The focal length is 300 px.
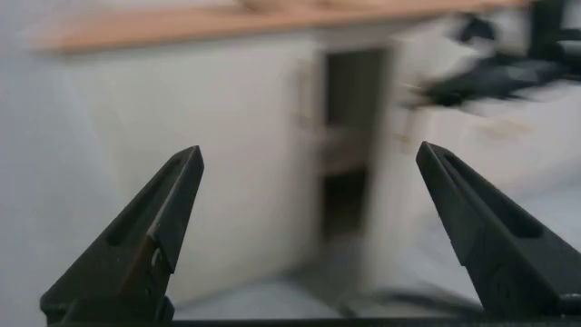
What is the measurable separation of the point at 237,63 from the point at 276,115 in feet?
0.47

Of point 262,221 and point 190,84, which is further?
point 262,221

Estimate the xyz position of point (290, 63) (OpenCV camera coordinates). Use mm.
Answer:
(1, -216, 616)

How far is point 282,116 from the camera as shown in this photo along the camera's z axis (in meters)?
0.68

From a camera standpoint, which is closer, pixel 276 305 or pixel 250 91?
pixel 250 91

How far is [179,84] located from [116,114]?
127 mm

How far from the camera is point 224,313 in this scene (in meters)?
0.87

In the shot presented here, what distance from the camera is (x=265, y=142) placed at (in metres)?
0.69

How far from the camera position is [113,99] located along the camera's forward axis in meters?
0.53

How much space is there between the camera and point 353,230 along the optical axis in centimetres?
103.3

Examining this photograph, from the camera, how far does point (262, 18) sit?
55.6cm

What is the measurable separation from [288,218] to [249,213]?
0.403ft

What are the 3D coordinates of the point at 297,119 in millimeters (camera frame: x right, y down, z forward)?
(18, -112, 695)

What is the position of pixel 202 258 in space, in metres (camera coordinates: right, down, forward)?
(-0.237, 0.248, 0.810)

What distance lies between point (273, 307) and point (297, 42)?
74.3cm

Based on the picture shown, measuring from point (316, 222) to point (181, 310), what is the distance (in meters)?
0.48

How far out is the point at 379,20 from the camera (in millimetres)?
625

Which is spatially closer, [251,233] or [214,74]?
[214,74]

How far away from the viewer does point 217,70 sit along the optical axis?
572mm

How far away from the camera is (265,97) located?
2.089 feet

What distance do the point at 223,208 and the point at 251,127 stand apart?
22.5cm
